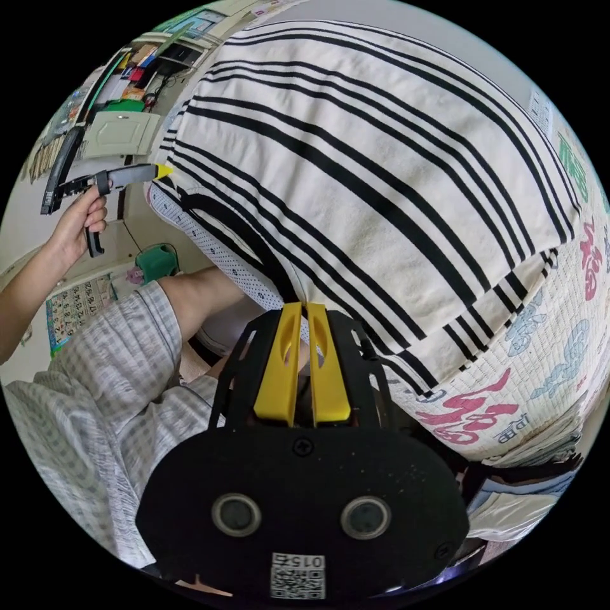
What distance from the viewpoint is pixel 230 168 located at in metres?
0.174

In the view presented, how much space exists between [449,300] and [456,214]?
0.294ft

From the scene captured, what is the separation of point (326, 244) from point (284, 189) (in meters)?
0.077

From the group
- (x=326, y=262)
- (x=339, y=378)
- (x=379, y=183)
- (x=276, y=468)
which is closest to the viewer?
(x=276, y=468)

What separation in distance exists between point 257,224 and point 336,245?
9.8 cm

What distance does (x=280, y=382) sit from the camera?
0.070 metres

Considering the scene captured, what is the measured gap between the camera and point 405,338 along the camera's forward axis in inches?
7.51

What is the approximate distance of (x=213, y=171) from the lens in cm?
18.3

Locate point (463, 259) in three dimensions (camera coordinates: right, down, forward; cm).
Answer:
(15.8, -5.0, 13.5)

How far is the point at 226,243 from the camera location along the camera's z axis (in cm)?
22.0

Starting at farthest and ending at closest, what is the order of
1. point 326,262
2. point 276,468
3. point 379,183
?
point 326,262
point 379,183
point 276,468

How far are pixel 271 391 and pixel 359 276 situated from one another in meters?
0.153

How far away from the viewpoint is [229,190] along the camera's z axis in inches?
7.37

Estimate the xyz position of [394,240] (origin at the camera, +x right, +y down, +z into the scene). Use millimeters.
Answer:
(88, -69, 159)

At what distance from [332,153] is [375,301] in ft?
0.528

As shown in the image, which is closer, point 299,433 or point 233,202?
point 299,433

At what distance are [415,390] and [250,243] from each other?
0.991 feet

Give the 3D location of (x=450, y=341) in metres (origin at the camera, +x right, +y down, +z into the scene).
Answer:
(0.173, 0.038, 0.173)

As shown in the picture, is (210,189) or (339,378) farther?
(210,189)

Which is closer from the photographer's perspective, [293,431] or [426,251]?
[293,431]

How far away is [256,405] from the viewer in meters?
0.061

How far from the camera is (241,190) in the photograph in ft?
0.596

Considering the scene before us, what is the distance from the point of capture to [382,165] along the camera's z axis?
0.417ft
